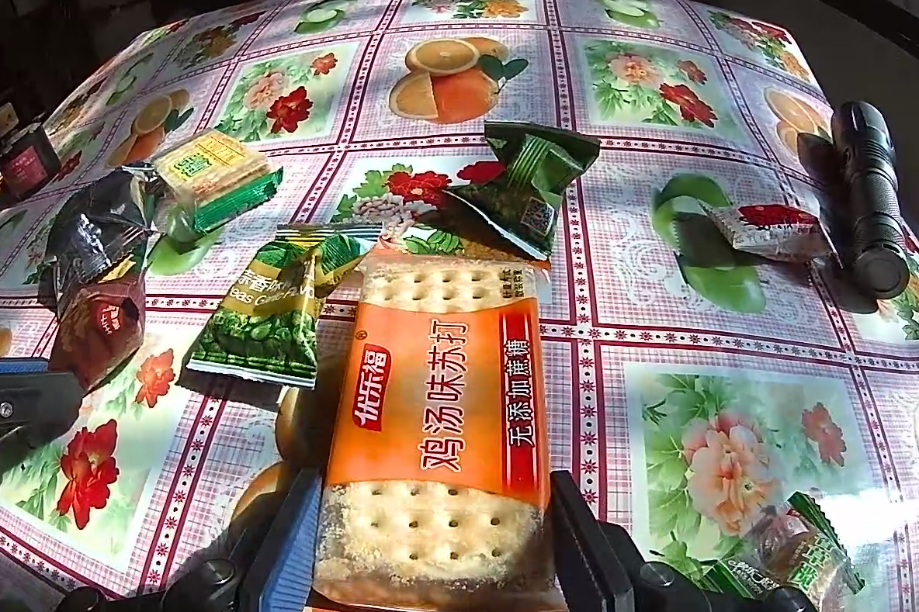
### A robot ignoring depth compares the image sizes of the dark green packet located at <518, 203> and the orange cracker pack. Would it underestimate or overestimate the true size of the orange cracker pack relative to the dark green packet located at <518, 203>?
Overestimate.

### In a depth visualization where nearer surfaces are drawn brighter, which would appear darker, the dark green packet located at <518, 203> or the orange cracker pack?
The dark green packet.

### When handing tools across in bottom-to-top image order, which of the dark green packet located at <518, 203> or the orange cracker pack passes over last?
The dark green packet.

